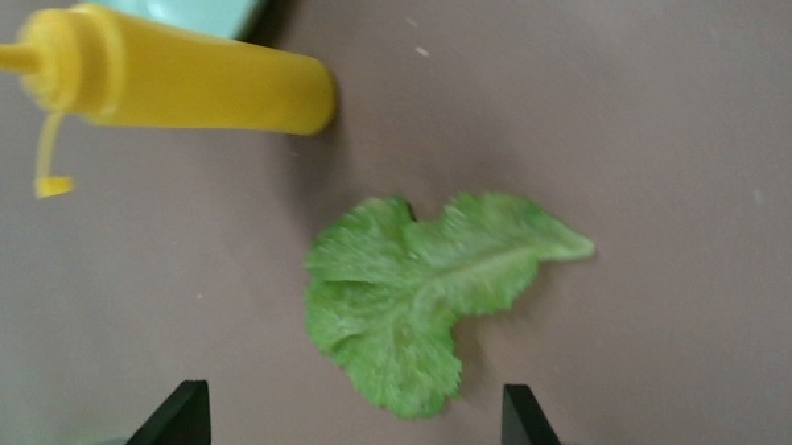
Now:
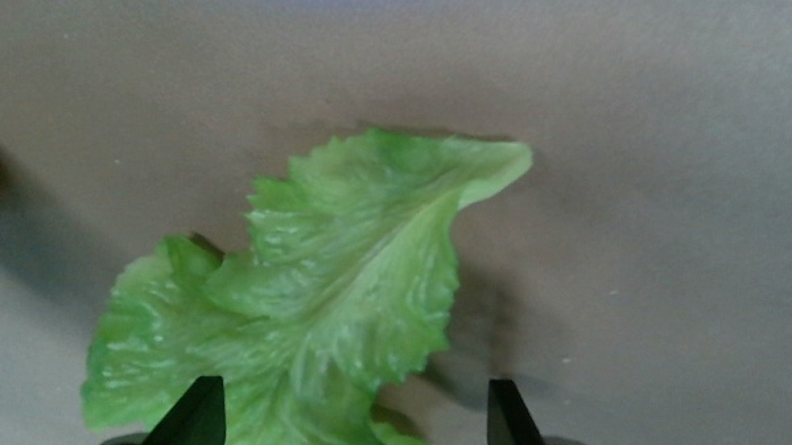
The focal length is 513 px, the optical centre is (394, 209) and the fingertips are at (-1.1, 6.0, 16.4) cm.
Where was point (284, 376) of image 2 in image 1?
[407, 296]
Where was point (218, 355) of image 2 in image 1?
[385, 264]
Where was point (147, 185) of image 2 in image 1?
[402, 165]
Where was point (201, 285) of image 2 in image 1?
[401, 226]
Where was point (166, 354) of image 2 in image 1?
[364, 248]
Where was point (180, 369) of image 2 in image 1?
[365, 258]
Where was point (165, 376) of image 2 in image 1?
[356, 258]
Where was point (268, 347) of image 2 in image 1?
[410, 275]
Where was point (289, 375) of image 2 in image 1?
[411, 295]
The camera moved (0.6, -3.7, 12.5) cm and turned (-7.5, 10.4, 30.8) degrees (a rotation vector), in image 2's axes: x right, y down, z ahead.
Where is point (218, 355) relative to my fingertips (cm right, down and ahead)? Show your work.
Same point in image 1: (385, 264)
Lens distortion: small
With the camera's turn undone = (385, 264) rotated by (7.5, -10.4, -30.8) degrees = (307, 222)
Parallax in y = 222 - 355 = -133 px
Pixels from centre = 222 - 209 = 13 px
Depth = (focal length * move down - pixels from centre * move ahead) / parallax = (513 * (-3.7) - 13 * 12.5) / (-133) = (-1898.1 - 162.5) / (-133) = -2060.6 / (-133) = 15.5 cm
Right of the camera = (x - centre x) * depth / focal length = (218 - 394) * 15.5 / 513 = -5.3 cm
Down from the camera = (y - centre y) * depth / focal length = (355 - 209) * 15.5 / 513 = 4.4 cm
From the fingertips = (right, down, depth) - fingertips = (-5.3, 4.4, 15.5) - (-1.1, 6.0, 16.4) = (-4.2, -1.6, -0.9) cm
Between the fingers? maybe
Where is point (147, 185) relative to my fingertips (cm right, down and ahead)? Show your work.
Same point in image 1: (402, 165)
Lens distortion: small
With the camera's turn undone = (402, 165) rotated by (7.5, -10.4, -30.8) degrees = (269, 125)
Parallax in x = 269 - 147 = 122 px
Pixels from centre = 269 - 394 = -125 px
Depth = (focal length * move right - pixels from centre * move ahead) / parallax = (513 * 0.6 - (-125) * 12.5) / 122 = (307.8 - (-1562.5)) / 122 = 1870.3 / 122 = 15.3 cm
Right of the camera = (x - centre x) * depth / focal length = (147 - 394) * 15.3 / 513 = -7.4 cm
Down from the camera = (y - centre y) * depth / focal length = (185 - 209) * 15.3 / 513 = -0.7 cm
From the fingertips = (right, down, depth) - fingertips = (-7.4, -0.7, 15.3) - (-1.1, 6.0, 16.4) = (-6.3, -6.7, -1.1) cm
Between the fingers? no
